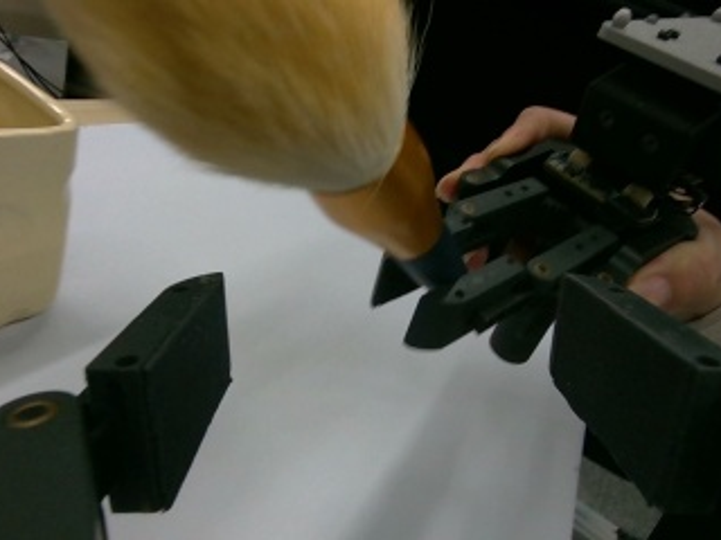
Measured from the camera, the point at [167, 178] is 43.3 cm away.
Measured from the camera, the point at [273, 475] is 23.6 cm away.
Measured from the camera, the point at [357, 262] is 44.6 cm away.
